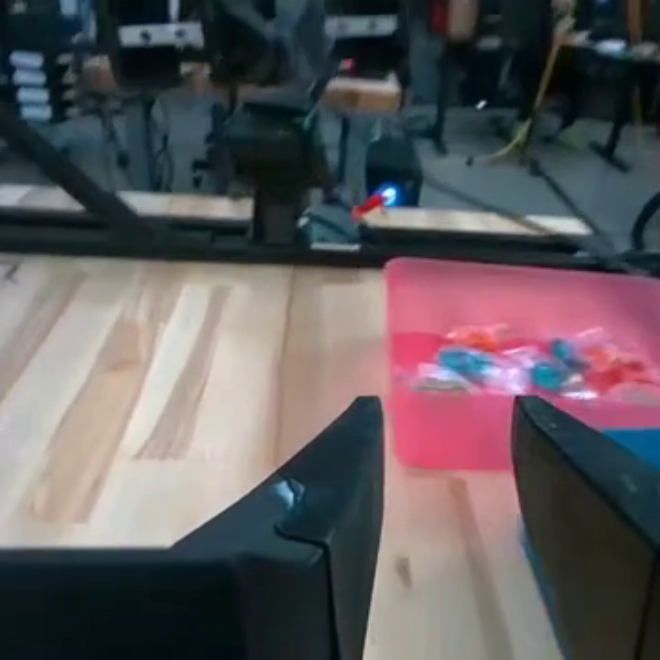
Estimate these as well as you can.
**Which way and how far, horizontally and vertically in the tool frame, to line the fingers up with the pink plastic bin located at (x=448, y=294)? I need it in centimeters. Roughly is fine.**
Right 3 cm, down 10 cm.

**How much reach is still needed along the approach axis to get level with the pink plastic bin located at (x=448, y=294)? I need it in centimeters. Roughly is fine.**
41 cm.

